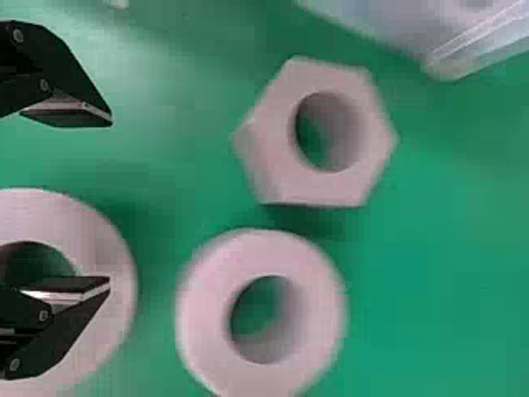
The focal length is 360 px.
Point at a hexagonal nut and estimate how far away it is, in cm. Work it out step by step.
Position in the image: (266, 166)
Edges: (310, 205), (318, 62)
Apparent span = sqrt((318 - 310)^2 + (205 - 62)^2) = 143 px
Actual span: about 8.8 cm
Depth = focal length * actual span / apparent span = 360 * 8.8 / 143 = 22.2 cm
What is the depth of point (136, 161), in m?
0.234
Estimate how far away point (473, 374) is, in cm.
30.5
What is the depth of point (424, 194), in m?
0.295
